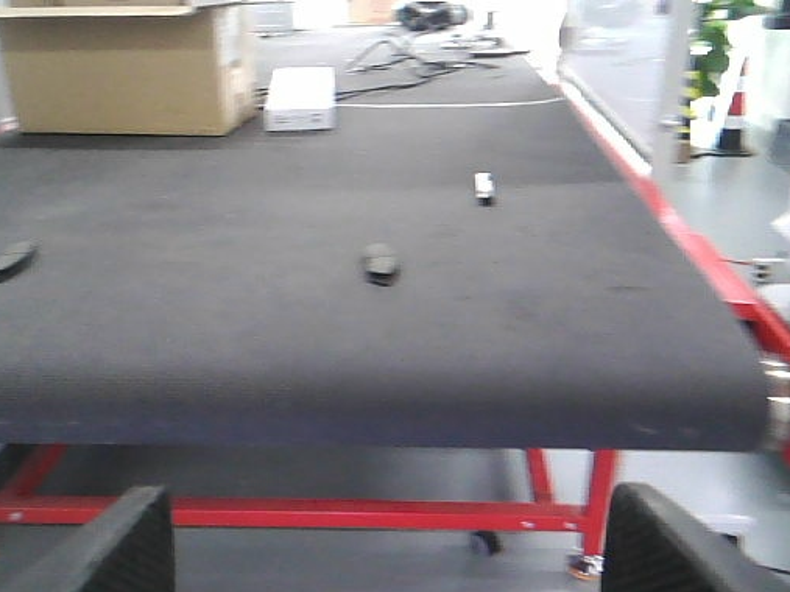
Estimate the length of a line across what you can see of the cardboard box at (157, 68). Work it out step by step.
Real span ≈ 51.4 cm
Edge pixels: (5, 68), (256, 68)
Span in pixels = 256 - 5 = 251 px
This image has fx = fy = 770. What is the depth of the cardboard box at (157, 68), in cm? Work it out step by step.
Distance from the camera = focal length · real span / span in pixels = 770 · 51.4 / 251 = 157.7 cm
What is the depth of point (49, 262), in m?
0.97
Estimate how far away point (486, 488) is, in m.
1.74
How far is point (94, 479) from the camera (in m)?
1.64
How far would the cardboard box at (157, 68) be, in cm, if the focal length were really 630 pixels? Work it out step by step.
Distance from the camera = focal length · real span / span in pixels = 630 · 51.4 / 251 = 129.0 cm
